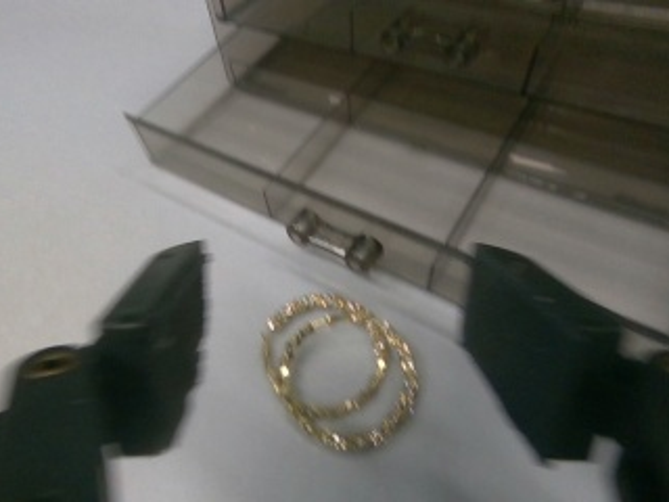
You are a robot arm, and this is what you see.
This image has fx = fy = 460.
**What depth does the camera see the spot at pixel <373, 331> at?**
161 millimeters

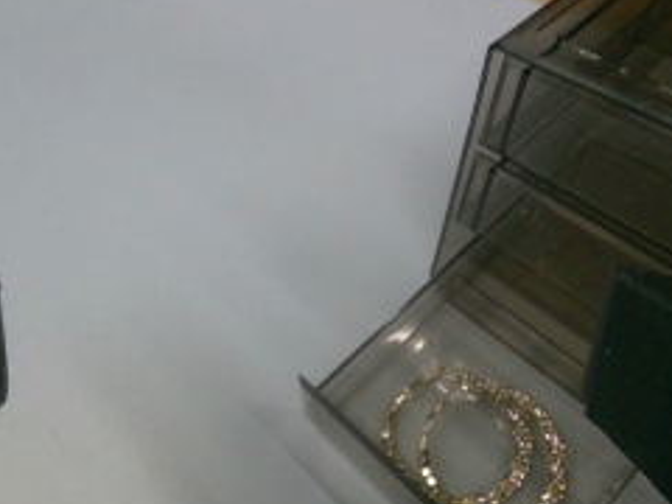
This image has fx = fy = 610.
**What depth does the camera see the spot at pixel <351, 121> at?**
287 millimeters

